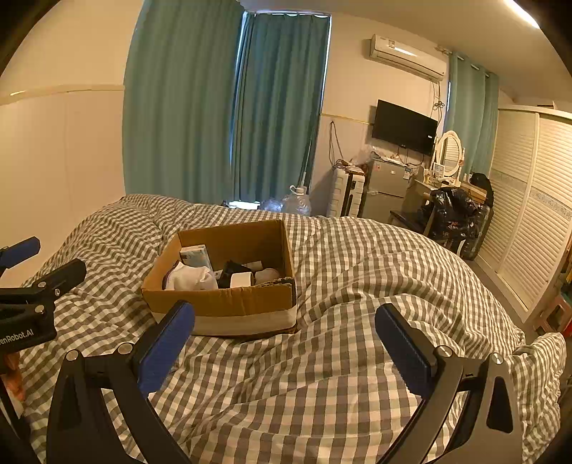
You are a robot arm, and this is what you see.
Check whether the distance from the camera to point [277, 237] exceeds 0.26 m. Yes
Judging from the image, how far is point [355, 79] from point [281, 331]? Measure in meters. 2.44
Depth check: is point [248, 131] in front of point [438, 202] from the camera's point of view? No
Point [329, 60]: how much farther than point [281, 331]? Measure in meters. 1.48
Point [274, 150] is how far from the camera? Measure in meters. 2.23
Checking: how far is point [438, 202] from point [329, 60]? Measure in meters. 1.82
